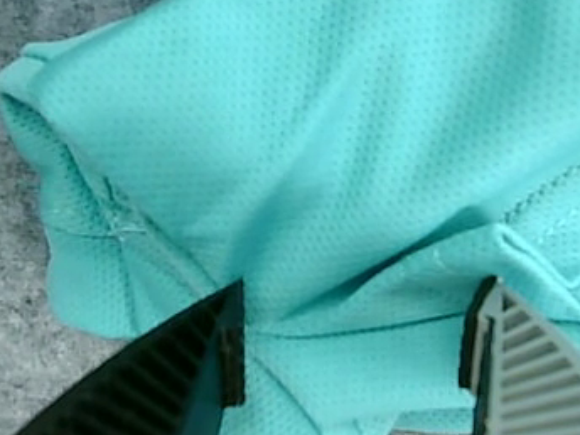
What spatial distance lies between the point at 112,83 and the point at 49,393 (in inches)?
3.31

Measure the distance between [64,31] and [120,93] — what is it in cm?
2.8

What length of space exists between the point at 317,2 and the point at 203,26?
1.8 centimetres

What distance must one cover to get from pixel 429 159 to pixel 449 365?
0.039 m

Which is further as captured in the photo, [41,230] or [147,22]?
[41,230]

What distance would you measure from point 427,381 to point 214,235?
0.047 m

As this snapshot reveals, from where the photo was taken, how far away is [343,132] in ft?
0.405

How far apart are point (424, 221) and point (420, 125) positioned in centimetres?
1.6

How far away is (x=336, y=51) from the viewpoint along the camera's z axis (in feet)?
0.393

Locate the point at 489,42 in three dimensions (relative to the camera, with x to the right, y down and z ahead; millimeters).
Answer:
(31, -27, 120)

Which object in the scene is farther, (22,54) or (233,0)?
(22,54)

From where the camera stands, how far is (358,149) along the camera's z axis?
4.89 inches

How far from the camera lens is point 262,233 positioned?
0.129 m

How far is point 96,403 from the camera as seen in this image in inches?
3.84

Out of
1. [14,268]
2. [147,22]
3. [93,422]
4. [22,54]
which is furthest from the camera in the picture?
[14,268]

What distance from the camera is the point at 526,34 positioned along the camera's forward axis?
0.388ft

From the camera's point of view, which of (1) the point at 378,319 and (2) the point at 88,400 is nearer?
(2) the point at 88,400

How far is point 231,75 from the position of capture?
0.392ft

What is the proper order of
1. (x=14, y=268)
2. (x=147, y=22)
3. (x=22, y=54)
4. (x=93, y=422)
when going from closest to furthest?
(x=93, y=422)
(x=147, y=22)
(x=22, y=54)
(x=14, y=268)

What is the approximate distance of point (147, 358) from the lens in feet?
0.354

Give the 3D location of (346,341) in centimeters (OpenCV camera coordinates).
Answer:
(1.0, 2.2, 13.9)

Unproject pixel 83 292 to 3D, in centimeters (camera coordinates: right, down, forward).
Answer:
(-3.8, 1.4, 14.1)

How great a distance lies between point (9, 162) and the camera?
5.85 inches
